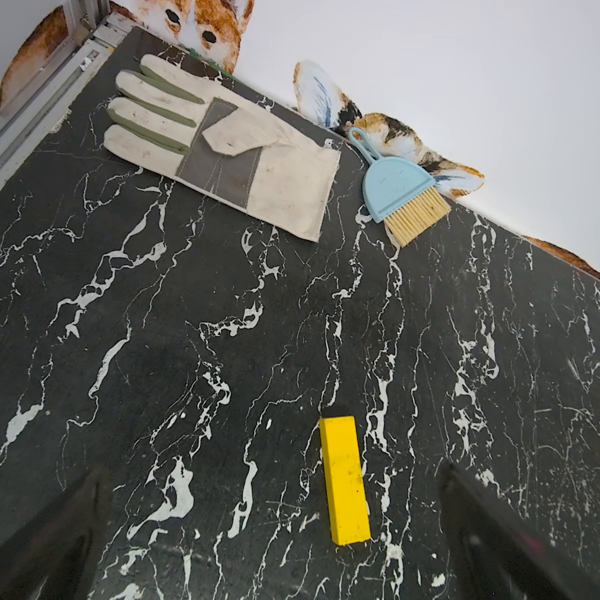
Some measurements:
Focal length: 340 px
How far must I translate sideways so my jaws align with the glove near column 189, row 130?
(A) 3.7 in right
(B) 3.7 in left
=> (B)
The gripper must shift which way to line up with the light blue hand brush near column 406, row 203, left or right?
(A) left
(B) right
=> (B)
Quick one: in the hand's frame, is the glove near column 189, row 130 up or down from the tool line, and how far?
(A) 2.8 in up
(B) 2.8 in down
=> (A)
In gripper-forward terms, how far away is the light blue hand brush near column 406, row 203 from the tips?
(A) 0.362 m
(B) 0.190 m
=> (A)
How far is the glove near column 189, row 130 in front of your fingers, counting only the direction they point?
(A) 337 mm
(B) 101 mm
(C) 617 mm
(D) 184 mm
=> (A)
